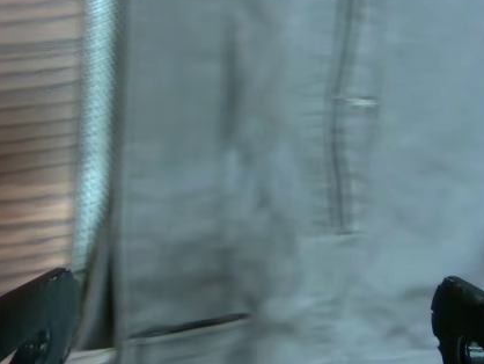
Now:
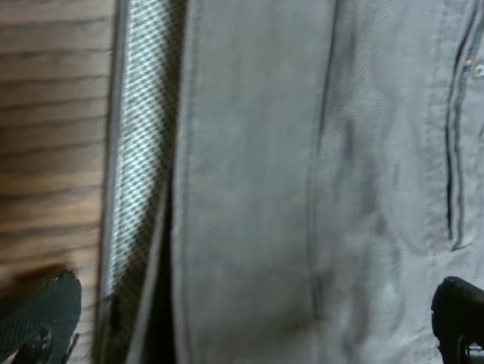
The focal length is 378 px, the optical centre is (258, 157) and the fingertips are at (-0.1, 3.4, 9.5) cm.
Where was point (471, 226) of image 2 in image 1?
[358, 217]
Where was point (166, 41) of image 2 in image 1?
[112, 94]
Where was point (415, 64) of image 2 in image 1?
[293, 100]
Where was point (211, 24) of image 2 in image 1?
[140, 83]
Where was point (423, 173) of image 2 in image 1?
[306, 176]
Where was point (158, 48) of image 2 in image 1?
[106, 99]
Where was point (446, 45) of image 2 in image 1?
[319, 86]
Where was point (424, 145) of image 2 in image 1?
[306, 157]
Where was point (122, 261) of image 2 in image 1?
[85, 246]
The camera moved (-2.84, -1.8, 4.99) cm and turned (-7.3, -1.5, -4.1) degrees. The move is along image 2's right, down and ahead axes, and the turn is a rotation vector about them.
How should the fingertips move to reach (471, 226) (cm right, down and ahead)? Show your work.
In image 1: (358, 217)
Lens distortion: small
Without the rotation = (358, 217) rotated by (7.3, 1.5, 4.1) degrees = (364, 176)
Parallax in x = 364 - 471 = -107 px
Pixels from centre = 364 - 258 = 106 px
Depth = (focal length · move right - pixels from centre · move ahead) / parallax = (378 · (-2.84) - 106 · 4.99) / (-107) = (-1073.52 - 528.94) / (-107) = -1602.46 / (-107) = 15.0 cm
Right of the camera ≈ 8.6 cm
Down from the camera ≈ 2.8 cm
From the fingertips = (right, down, depth) - fingertips = (8.6, 2.8, 15.0) - (-0.1, 3.4, 9.5) = (8.7, -0.6, 5.5) cm
Would closing now pinch that exact spot? no
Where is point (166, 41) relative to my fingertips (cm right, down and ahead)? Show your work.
In image 1: (112, 94)
Lens distortion: small
Without the rotation = (112, 94) rotated by (7.3, 1.5, 4.1) degrees = (126, 34)
Parallax in x = 126 - 166 = -40 px
Pixels from centre = 126 - 258 = -132 px
Depth = (focal length · move right - pixels from centre · move ahead) / parallax = (378 · (-2.84) - (-132) · 4.99) / (-40) = (-1073.52 - (-658.68)) / (-40) = -414.84 / (-40) = 10.4 cm
Right of the camera = (x - centre x) · depth / focal length = (166 - 258) · 10.4 / 378 = -2.5 cm
Down from the camera = (y - centre y) · depth / focal length = (41 - 157) · 10.4 / 378 = -3.2 cm
From the fingertips = (right, down, depth) - fingertips = (-2.5, -3.2, 10.4) - (-0.1, 3.4, 9.5) = (-2.4, -6.6, 0.9) cm
Would closing now pinch that exact spot? no
